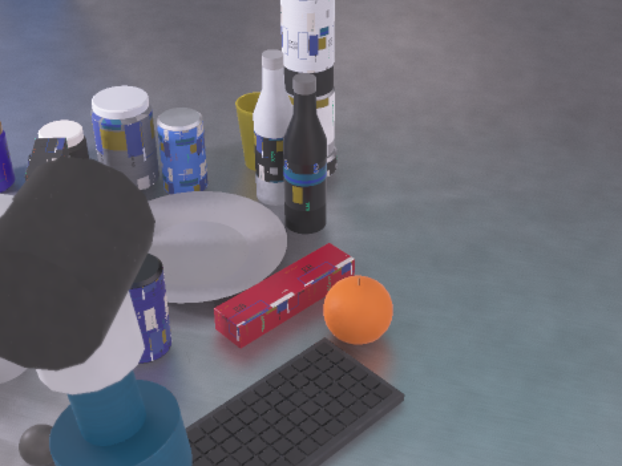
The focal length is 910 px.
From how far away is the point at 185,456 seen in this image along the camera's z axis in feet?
1.91

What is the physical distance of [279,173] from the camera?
132.0 centimetres

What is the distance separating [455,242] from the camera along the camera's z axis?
4.194 ft

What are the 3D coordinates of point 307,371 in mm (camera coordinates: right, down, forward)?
(-4, 158, 1052)

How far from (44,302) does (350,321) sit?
63.2cm

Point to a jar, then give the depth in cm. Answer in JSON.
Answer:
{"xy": [126, 133], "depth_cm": 131.4}

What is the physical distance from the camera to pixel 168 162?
1.33 m

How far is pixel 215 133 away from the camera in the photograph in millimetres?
1525

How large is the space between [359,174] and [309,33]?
25.8 cm

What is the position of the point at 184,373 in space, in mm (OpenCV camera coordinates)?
(-148, 164, 1074)

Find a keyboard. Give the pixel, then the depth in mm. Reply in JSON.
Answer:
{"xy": [275, 434], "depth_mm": 977}

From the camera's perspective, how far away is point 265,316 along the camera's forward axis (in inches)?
43.77

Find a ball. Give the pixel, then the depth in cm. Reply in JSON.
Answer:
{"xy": [36, 445], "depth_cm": 94.2}

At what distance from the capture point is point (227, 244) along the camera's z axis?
4.162 feet

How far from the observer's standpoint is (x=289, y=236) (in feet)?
4.23

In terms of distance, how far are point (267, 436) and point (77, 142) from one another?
20.43 inches
